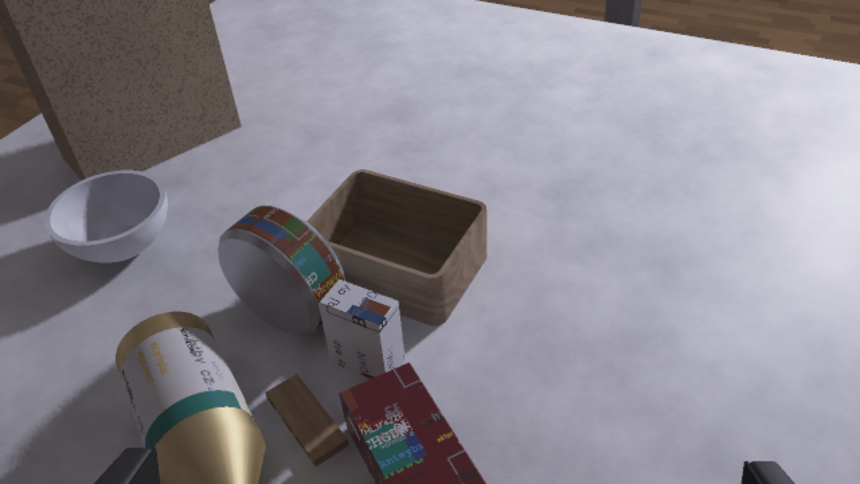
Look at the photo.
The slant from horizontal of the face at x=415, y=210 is 90°.
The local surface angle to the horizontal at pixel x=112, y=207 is 52°.
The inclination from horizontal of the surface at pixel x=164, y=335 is 6°.
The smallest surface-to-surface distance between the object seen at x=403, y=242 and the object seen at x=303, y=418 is 0.075 m.
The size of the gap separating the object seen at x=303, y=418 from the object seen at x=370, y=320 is 0.023 m.
